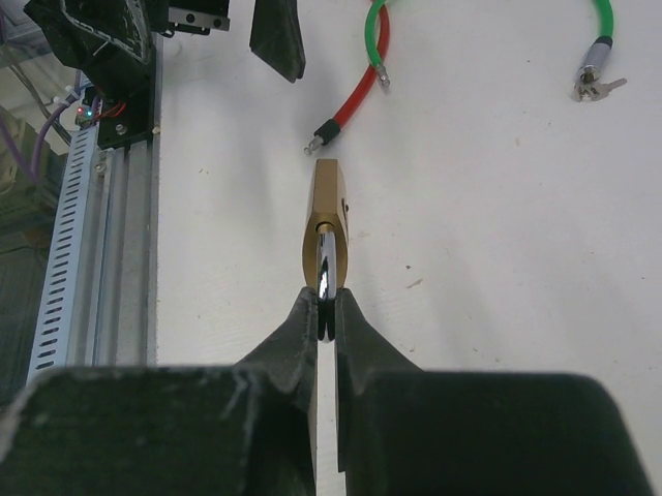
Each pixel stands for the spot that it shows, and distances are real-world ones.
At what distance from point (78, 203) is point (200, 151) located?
0.507ft

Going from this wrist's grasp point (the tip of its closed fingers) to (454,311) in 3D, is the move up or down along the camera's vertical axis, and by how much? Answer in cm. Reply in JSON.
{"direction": "down", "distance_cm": 3.1}

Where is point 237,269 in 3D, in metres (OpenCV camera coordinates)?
(-0.089, 0.017, 0.377)

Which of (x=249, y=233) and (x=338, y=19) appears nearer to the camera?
(x=249, y=233)

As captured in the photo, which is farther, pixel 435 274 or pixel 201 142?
pixel 201 142

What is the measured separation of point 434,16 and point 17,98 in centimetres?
83.0

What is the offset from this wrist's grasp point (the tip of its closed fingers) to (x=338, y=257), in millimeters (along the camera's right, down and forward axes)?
(4, -15, 2)

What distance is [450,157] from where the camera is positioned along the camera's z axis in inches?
15.56

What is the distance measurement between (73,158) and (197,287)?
0.926 ft

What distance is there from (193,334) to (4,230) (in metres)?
0.750

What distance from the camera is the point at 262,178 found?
0.425 metres

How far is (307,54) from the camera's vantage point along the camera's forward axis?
20.19 inches

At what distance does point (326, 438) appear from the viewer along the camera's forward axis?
0.294 metres

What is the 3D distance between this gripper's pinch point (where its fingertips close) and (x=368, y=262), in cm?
20.9

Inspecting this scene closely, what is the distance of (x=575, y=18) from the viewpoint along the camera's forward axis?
460mm

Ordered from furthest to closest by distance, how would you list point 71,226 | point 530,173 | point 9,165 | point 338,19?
point 9,165, point 338,19, point 71,226, point 530,173

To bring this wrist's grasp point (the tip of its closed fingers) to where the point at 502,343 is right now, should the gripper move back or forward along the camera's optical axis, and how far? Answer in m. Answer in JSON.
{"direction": "forward", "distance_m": 0.154}

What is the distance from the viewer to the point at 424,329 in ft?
1.048

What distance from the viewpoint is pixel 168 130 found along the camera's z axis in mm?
489

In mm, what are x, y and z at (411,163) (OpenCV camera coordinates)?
(78, -87, 400)

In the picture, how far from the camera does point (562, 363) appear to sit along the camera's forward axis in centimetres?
29.0

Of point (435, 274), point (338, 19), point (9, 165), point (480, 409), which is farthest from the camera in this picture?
point (9, 165)

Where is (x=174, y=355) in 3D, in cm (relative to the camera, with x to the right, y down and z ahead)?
(-13.7, 9.1, 34.6)

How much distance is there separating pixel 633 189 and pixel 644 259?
2.71 inches

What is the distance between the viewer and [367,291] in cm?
34.3

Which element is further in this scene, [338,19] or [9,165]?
[9,165]

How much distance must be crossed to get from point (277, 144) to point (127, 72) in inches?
9.01
